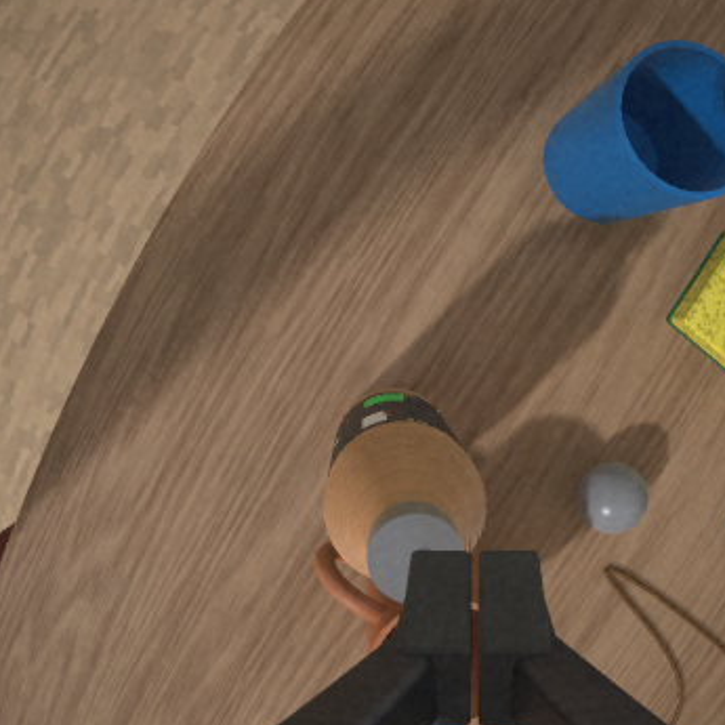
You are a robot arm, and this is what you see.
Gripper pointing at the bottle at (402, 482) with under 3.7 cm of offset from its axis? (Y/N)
N

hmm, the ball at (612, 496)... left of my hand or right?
right

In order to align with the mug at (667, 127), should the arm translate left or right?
right

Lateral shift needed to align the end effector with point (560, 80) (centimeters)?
right 4.6

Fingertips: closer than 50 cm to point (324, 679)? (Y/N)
Y

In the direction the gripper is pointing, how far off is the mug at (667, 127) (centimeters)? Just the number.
27.8

